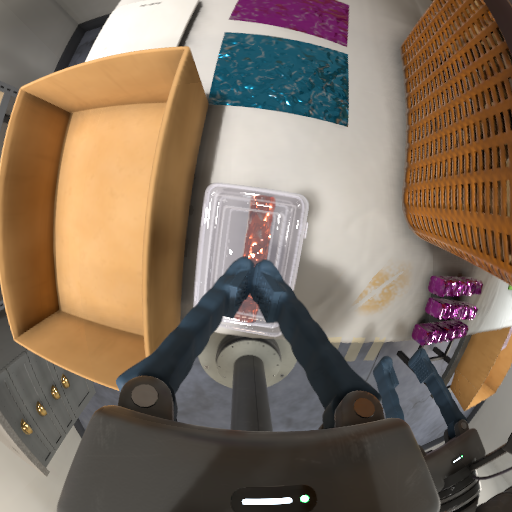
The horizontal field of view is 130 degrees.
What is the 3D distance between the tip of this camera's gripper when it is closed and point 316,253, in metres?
0.139

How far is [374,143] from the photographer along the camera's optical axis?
0.856 feet

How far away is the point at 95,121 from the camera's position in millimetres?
227

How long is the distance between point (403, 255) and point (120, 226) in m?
0.411

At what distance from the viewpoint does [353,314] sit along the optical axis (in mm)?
309

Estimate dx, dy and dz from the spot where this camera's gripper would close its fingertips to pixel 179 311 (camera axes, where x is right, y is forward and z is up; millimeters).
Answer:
(-100, 109, -59)

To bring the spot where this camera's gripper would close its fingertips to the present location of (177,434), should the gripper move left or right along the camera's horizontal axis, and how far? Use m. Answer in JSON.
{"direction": "left", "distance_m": 0.016}

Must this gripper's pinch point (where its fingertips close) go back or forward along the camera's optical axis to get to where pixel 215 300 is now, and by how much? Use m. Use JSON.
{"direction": "back", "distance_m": 0.057}

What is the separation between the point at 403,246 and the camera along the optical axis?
29.2 cm

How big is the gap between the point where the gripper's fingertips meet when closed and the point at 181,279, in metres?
0.139

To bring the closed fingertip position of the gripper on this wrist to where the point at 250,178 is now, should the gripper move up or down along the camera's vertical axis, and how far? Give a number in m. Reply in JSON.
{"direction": "up", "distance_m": 0.110}

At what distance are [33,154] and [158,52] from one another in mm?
227

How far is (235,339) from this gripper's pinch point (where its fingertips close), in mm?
919

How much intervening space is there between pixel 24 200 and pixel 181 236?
24.1 cm

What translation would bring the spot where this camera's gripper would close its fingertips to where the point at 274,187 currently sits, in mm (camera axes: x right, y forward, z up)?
(26, 92, 100)

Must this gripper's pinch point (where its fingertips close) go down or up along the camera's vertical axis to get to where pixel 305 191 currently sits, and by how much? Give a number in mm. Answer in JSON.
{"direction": "up", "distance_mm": 97}

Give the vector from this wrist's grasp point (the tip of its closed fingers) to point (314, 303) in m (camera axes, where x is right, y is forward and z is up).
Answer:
(0.084, 0.123, -0.050)

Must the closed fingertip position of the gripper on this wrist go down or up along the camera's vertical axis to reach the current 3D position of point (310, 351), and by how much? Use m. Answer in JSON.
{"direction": "down", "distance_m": 0.031}

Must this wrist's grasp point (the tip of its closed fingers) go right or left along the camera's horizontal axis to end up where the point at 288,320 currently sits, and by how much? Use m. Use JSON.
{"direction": "right", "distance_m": 0.021}

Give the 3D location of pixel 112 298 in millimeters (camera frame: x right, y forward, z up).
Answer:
(-210, 280, -62)
